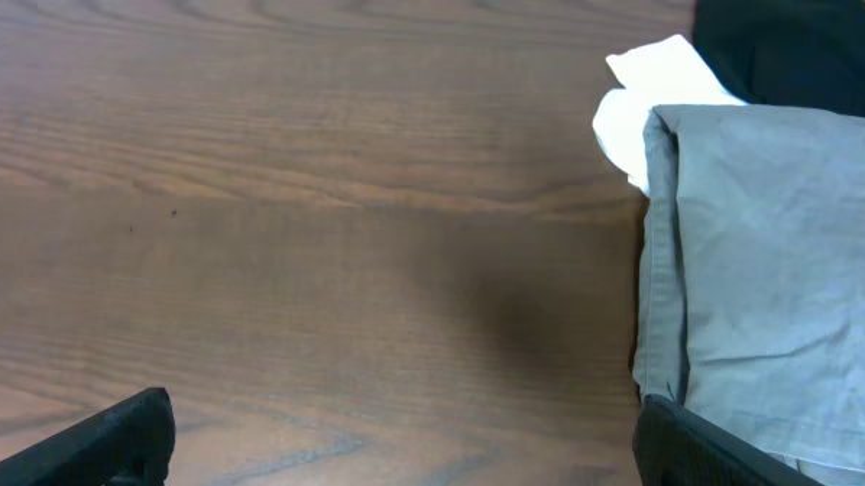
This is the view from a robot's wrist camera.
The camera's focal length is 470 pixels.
**How much space is there between your fingertips and the white cloth at (663, 73), in cm?**
44.5

